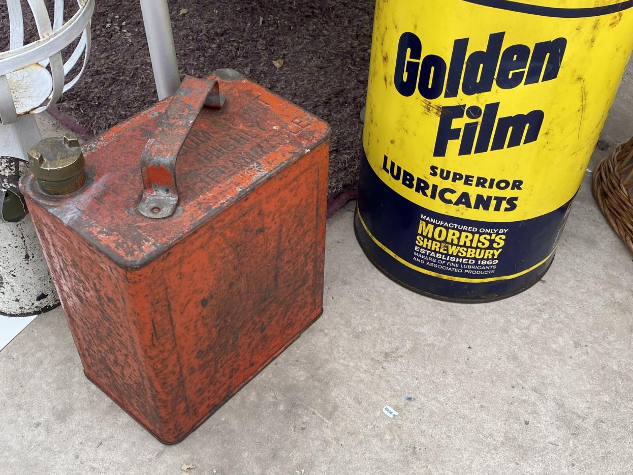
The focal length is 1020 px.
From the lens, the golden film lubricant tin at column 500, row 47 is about 39.4in away.
